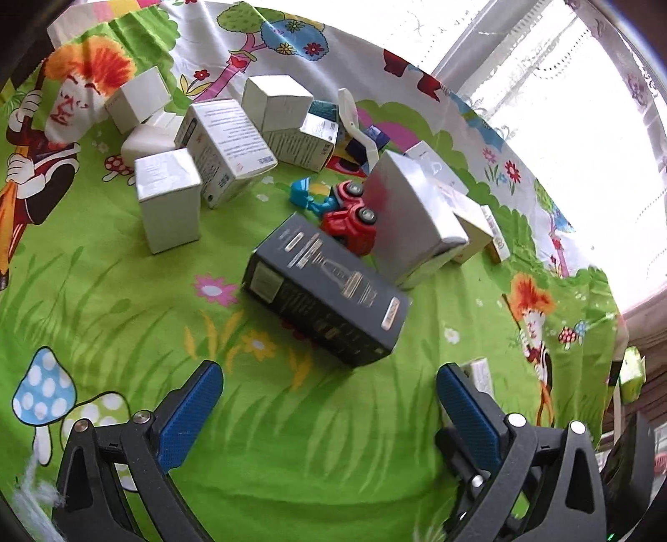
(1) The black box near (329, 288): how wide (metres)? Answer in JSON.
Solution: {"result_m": 0.05}
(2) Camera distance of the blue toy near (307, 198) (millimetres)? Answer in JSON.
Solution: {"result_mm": 186}
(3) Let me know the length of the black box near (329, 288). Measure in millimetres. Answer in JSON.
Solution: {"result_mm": 82}
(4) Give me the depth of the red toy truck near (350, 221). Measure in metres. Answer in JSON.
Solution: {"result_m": 0.17}
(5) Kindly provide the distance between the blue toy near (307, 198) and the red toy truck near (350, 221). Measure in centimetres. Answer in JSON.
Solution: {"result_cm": 4}
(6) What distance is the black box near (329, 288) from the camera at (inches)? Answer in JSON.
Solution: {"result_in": 5}
